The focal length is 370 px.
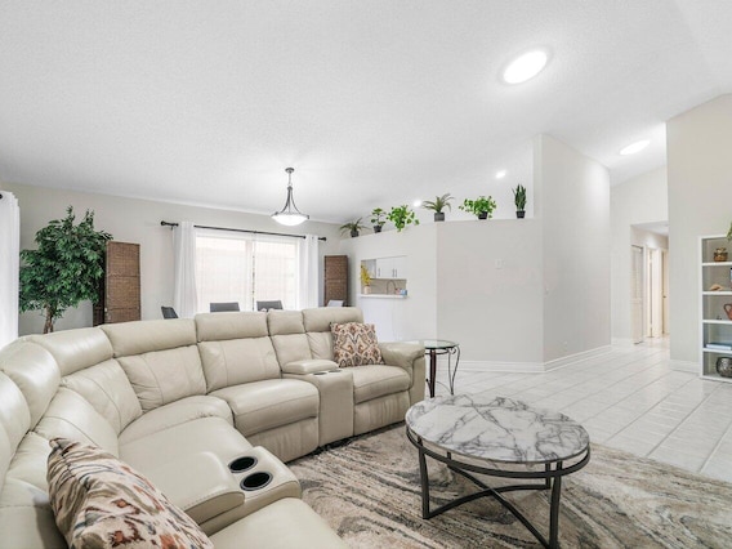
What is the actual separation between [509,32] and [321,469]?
3710 mm

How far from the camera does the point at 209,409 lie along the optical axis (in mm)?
2130

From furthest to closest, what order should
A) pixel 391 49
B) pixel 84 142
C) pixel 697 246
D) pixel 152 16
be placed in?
pixel 697 246
pixel 84 142
pixel 391 49
pixel 152 16

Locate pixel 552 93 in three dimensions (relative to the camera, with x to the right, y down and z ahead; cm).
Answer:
(208, -203, 416)

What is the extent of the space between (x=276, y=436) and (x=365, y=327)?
133cm

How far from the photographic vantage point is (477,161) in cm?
550

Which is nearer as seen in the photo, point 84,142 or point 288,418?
point 288,418

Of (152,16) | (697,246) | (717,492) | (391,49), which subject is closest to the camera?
(717,492)

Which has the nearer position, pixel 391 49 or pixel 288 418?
pixel 288 418

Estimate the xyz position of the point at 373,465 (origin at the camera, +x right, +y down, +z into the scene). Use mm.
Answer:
(44, 1219, 2351)

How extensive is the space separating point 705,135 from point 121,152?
7273mm

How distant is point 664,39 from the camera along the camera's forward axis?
371 cm

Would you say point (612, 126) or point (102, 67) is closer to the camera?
point (102, 67)

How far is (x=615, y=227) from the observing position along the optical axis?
7342mm

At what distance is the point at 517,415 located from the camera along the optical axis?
6.67 ft

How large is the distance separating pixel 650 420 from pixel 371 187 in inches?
181

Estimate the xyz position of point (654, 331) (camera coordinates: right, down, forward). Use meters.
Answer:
(6.18, 1.23, 8.01)

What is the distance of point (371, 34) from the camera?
297 cm

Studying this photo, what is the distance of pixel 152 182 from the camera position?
16.1 ft

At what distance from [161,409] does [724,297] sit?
21.0 feet

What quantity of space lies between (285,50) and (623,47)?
3306 mm

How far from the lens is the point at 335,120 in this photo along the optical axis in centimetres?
402

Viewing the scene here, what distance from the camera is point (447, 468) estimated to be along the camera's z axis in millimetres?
2301
